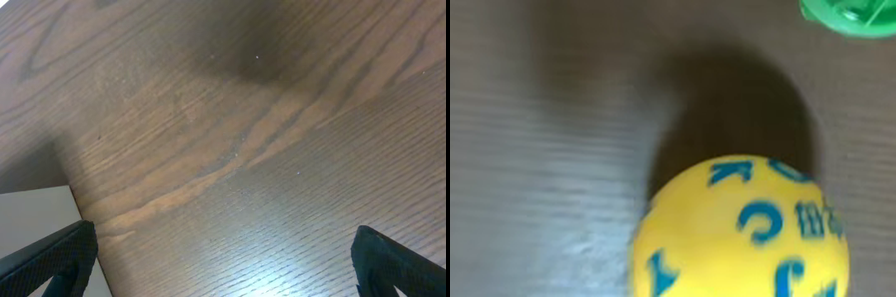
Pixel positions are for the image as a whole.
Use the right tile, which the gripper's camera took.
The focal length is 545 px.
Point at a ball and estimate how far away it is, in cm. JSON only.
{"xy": [741, 289], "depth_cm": 13.4}
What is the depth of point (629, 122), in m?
0.185
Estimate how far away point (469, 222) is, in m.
0.184
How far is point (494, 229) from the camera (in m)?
0.186
